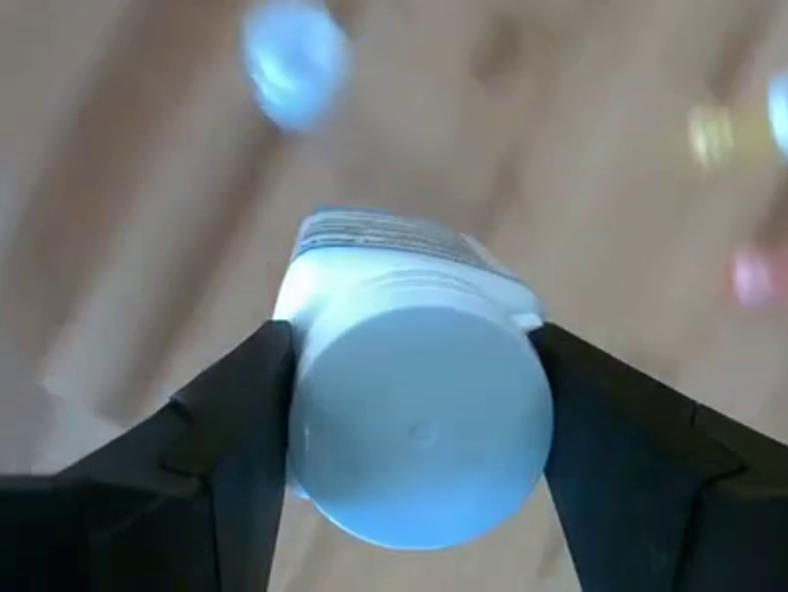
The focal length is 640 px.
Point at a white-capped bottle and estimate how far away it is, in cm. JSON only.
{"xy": [416, 406], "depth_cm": 9.0}
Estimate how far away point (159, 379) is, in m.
0.274
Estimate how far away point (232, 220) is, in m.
0.278
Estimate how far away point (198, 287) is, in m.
0.276
